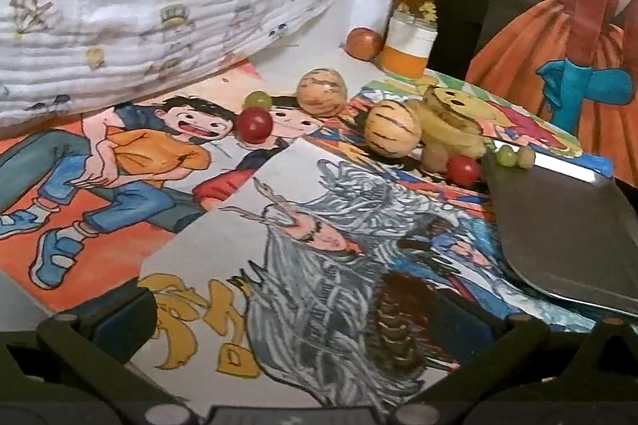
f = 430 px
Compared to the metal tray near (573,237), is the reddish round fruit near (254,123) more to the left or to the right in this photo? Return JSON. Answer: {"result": "left"}
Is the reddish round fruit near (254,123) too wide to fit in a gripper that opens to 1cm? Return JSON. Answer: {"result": true}
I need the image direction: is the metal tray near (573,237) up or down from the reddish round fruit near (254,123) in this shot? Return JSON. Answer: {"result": "down"}
